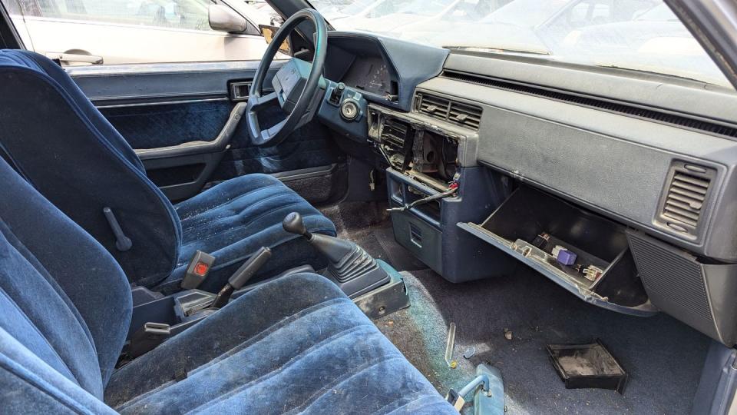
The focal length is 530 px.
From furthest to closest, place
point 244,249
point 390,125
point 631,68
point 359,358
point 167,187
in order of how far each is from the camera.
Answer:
1. point 167,187
2. point 390,125
3. point 244,249
4. point 631,68
5. point 359,358

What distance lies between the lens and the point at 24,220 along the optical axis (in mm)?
892

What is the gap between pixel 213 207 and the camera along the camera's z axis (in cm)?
189

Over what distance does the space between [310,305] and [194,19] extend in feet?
6.71

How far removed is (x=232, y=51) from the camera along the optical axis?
2592 mm

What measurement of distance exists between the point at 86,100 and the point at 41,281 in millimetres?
613

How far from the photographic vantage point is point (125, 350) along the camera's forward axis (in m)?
1.23

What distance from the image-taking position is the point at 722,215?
96cm

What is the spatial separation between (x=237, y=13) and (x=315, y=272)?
4.77 feet

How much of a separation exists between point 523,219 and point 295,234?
0.72m

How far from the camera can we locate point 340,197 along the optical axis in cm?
268

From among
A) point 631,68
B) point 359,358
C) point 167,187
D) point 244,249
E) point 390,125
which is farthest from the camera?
point 167,187

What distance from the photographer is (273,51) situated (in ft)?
6.56

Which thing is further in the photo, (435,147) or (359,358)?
(435,147)

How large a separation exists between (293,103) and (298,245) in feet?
1.67

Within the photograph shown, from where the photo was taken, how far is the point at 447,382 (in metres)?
1.70

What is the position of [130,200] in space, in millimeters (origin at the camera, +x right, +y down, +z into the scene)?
(-577, -18, 1283)

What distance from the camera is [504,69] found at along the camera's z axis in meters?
1.59

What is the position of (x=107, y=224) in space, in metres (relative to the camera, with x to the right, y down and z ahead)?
(-0.64, 0.04, 1.30)

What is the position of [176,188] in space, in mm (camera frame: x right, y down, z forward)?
(-866, -85, 2389)

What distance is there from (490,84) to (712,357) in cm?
94

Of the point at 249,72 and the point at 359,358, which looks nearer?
the point at 359,358

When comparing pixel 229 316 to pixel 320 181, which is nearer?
pixel 229 316
